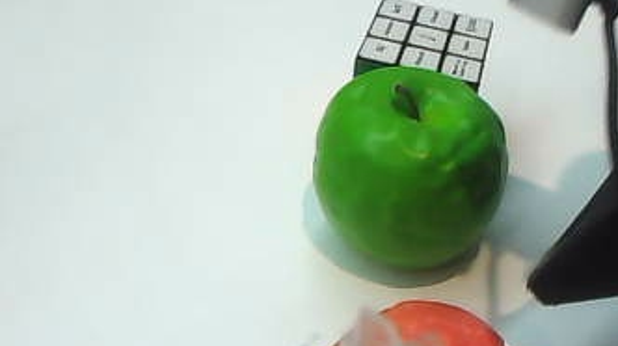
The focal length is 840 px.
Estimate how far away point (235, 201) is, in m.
0.373
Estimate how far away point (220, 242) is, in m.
0.353
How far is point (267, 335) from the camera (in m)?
0.319
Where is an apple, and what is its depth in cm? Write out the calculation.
Location: (412, 160)
Edge pixels: (389, 265), (428, 72)
Size in pixels = sqrt((428 - 389)^2 + (265 - 72)^2) = 197 px
Physical size: about 8.0 cm
Depth = focal length * physical size / size in pixels = 840 * 8.0 / 197 = 34.1 cm
